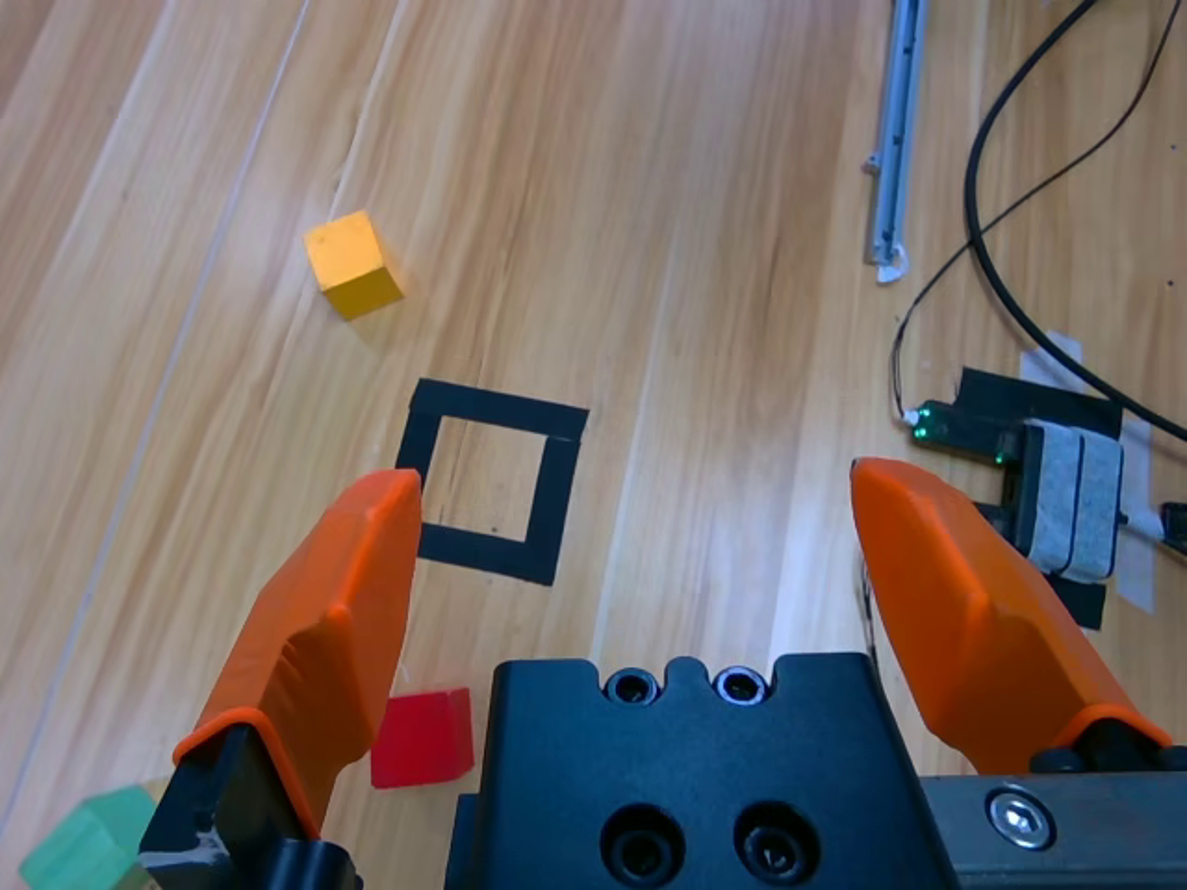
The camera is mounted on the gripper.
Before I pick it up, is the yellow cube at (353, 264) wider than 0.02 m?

Yes.

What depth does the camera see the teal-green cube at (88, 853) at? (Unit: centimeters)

It's about 33.5 cm away.

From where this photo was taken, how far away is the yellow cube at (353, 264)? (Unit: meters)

Close to 0.407 m.

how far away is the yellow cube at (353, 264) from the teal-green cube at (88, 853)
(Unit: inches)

12.5 in or so.

